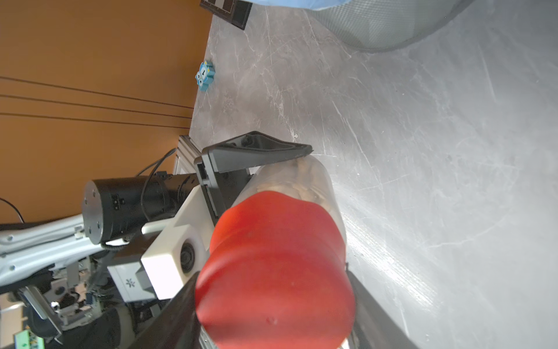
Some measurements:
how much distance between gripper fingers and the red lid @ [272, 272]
32 mm
